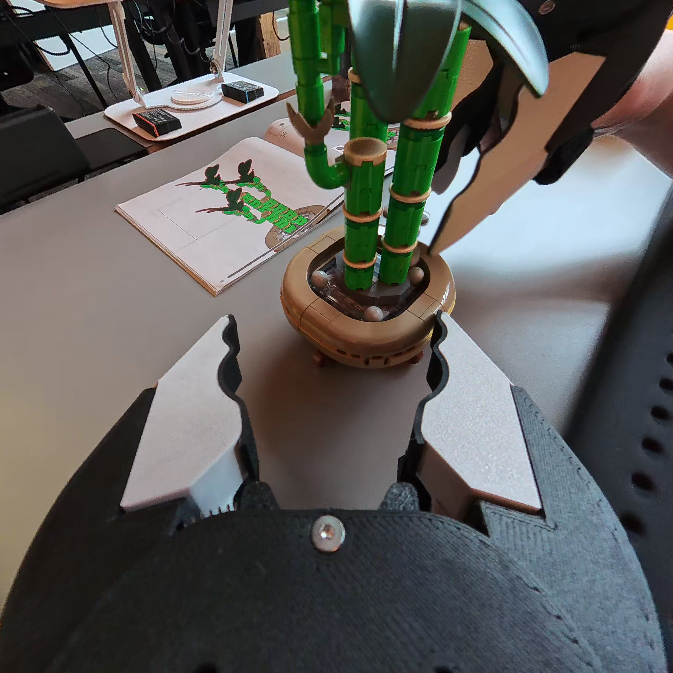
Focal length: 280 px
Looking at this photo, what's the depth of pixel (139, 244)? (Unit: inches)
Approximately 10.3in.
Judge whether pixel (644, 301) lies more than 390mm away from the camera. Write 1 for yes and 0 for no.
0
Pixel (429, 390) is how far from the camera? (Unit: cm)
Approximately 18.1cm.
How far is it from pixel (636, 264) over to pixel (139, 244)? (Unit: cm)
Approximately 43.6cm.
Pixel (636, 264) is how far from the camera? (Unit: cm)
Approximately 23.8cm.
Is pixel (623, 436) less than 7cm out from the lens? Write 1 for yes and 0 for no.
0
